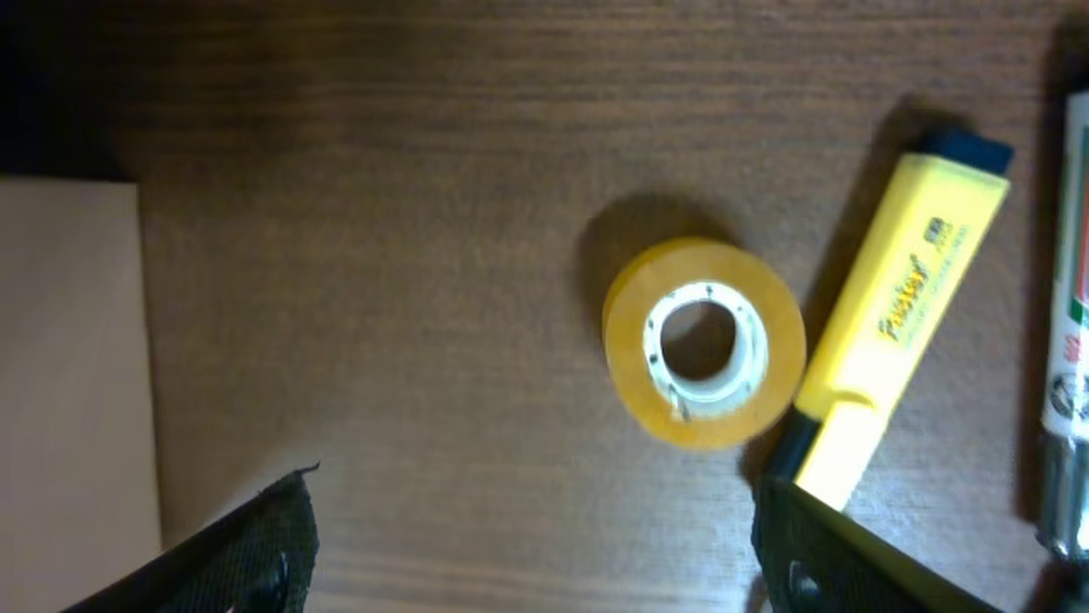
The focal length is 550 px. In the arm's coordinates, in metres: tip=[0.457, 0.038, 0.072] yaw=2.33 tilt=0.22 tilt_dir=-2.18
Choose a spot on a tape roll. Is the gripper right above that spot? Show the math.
Tape roll: pixel (705, 414)
Where the gripper would land: (552, 364)
Gap right in the picture ≈ 0.044 m
Gap up in the picture ≈ -0.007 m
Picture right, in the arm's axes = (cos(yaw), sin(yaw)) = (cos(2.33), sin(2.33)) = (-0.688, 0.725)
Picture up, in the arm's axes = (-sin(yaw), cos(yaw)) = (-0.725, -0.688)
Move = gap right · picture right + gap up · picture up = 0.044 · (-0.688, 0.725) + (-0.007) · (-0.725, -0.688) = (-0.025, 0.037) m
New position = tip + move = (0.457, 0.038) + (-0.025, 0.037) = (0.432, 0.075) m
Distance to move = √((-0.025)² + 0.037²) = 0.045 m
Lined up (within 0.02 m)? 0.045 ≥ 0.02, so no
